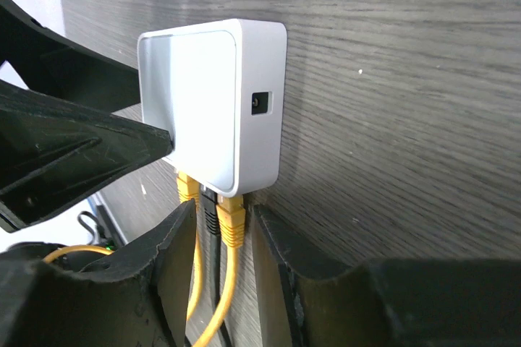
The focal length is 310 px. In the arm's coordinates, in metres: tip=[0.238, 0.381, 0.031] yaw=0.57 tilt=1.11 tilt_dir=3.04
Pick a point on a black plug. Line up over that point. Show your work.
Black plug: pixel (209, 210)
Going straight down, the gripper lands at: (226, 208)
Offset right in the image ≈ -0.022 m
Offset up in the image ≈ -0.010 m
Image right, in the arm's axes = (cos(yaw), sin(yaw)) = (cos(0.57), sin(0.57)) = (0.842, 0.540)
Image up, in the arm's axes = (-sin(yaw), cos(yaw)) = (-0.540, 0.842)
Move = offset right × image right + offset up × image up = -0.022 × (0.842, 0.540) + (-0.010) × (-0.540, 0.842) = (-0.013, -0.020) m
New position = tip + move = (0.238, 0.381) + (-0.013, -0.020) = (0.225, 0.361) m
Distance to move = √((-0.013)² + (-0.020)²) = 0.024 m
Lined up before the move (within 0.02 m)? 0.024 ≥ 0.02, so no
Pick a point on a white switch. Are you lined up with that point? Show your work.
White switch: pixel (208, 101)
Going straight down, the gripper lands at: (226, 208)
Offset right in the image ≈ 0.005 m, ignoring height (the point only appears left of the landing spot because of the viewpoint)
Offset up in the image ≈ 0.050 m
Image right, in the arm's axes = (cos(yaw), sin(yaw)) = (cos(0.57), sin(0.57)) = (0.842, 0.540)
Image up, in the arm's axes = (-sin(yaw), cos(yaw)) = (-0.540, 0.842)
Move = offset right × image right + offset up × image up = 0.005 × (0.842, 0.540) + 0.050 × (-0.540, 0.842) = (-0.023, 0.045) m
New position = tip + move = (0.238, 0.381) + (-0.023, 0.045) = (0.215, 0.426) m
Distance to move = √((-0.023)² + 0.045²) = 0.051 m
Lined up (within 0.02 m)? 0.051 ≥ 0.02, so no
